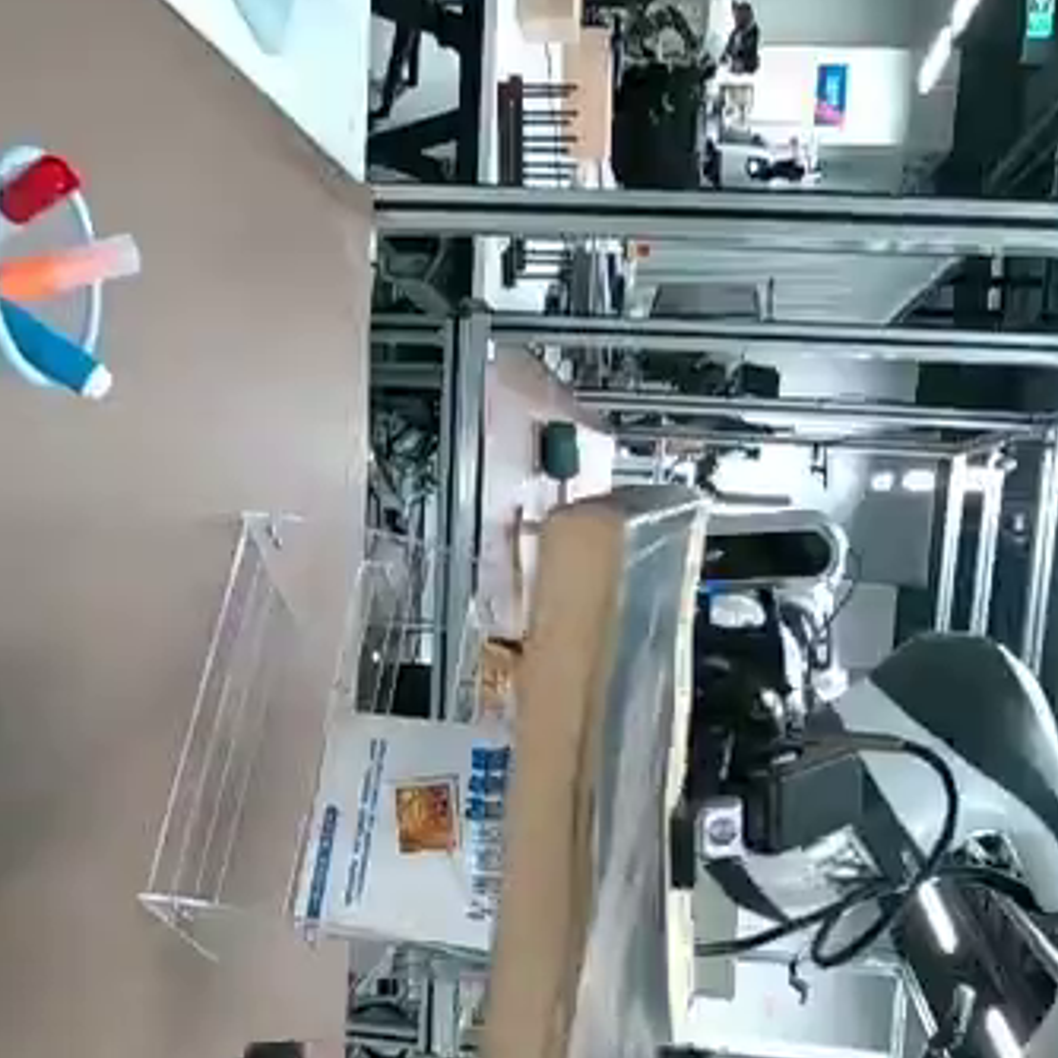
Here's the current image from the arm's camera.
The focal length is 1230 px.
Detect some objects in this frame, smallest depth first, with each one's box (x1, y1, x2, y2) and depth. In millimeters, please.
1. white printed box: [298, 713, 513, 957]; 907 mm
2. clear acrylic holder: [139, 513, 443, 960]; 991 mm

